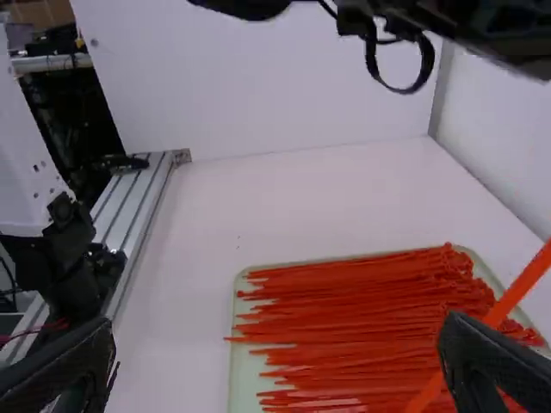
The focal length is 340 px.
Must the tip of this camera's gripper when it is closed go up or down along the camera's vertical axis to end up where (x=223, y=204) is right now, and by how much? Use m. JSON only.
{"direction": "up", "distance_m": 0.047}

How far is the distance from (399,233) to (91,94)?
63.22 inches

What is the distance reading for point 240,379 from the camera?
1.298ft

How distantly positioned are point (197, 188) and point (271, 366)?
1.476 ft

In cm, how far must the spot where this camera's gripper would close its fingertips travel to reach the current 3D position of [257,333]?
36.6

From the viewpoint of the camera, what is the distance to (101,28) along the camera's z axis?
2.226ft

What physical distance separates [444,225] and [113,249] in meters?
0.562

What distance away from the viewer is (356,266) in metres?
0.518

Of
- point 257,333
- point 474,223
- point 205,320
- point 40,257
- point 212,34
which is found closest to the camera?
point 40,257

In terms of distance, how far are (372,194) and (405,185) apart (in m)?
0.076

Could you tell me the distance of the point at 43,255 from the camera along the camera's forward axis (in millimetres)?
358

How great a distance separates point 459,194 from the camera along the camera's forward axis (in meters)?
0.650

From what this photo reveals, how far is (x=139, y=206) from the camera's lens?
65.0cm

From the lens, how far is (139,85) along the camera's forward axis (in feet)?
2.449

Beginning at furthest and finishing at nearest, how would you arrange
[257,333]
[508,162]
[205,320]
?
[508,162], [205,320], [257,333]

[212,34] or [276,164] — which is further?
[276,164]

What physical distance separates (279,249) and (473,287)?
291mm

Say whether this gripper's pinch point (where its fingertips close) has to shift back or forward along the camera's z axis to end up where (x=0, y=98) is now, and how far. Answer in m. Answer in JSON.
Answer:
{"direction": "forward", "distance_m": 0.188}

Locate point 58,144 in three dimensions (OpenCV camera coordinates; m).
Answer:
(-1.156, -0.348, 1.776)

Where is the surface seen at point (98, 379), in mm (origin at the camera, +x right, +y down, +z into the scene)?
(-46, 44, 86)

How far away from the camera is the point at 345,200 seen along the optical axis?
666mm

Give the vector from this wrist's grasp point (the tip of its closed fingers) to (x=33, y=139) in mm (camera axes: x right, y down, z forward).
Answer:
(-236, -103, 228)

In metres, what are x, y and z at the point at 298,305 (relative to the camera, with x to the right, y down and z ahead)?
(0.030, 0.132, 0.467)

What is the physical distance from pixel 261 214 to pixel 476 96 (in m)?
0.511

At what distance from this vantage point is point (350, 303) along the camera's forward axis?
0.461 meters

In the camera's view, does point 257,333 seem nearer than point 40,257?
No

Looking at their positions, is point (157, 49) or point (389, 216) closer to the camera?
point (389, 216)
